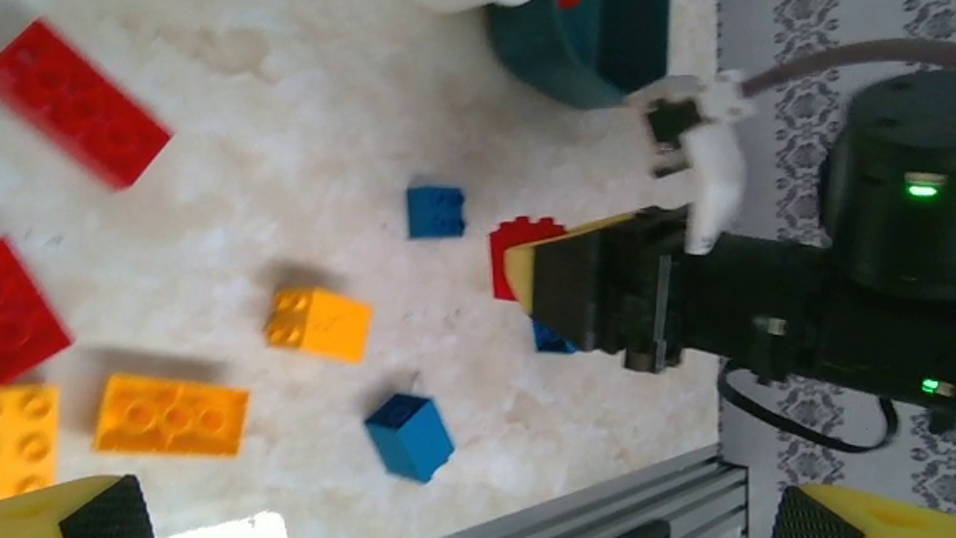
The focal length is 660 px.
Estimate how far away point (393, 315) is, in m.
0.40
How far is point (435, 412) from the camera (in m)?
0.38
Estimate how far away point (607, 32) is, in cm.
55.5
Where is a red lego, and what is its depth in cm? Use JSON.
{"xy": [39, 75], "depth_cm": 24.7}
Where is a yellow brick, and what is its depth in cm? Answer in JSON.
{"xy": [320, 322], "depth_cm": 32.4}
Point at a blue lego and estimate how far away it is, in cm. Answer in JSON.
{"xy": [408, 433], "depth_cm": 36.4}
